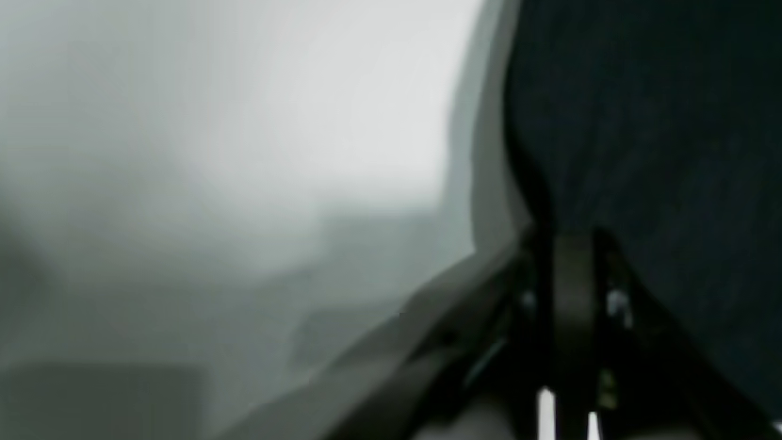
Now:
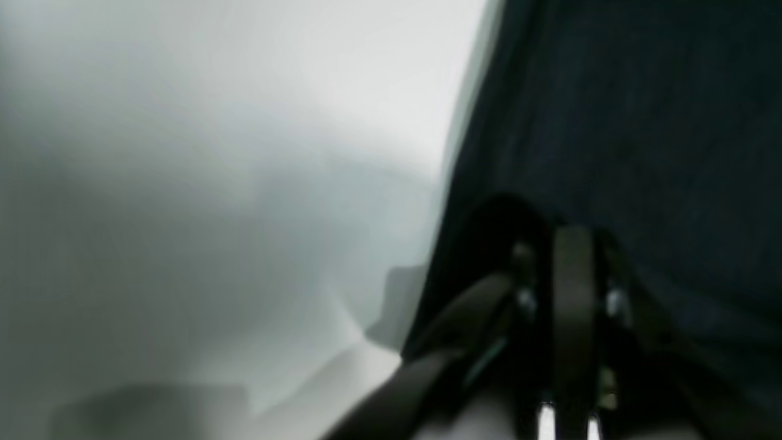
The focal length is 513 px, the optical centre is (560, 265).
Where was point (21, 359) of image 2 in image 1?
out of view
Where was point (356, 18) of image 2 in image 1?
out of view
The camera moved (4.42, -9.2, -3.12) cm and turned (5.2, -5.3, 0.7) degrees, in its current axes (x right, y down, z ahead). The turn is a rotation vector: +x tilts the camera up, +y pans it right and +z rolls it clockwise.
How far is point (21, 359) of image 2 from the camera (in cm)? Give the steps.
In image 1: out of view, so can't triangulate
Estimated depth ≈ 13.7 cm
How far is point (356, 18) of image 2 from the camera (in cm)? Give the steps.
In image 1: out of view, so can't triangulate
Estimated depth ≈ 16.0 cm
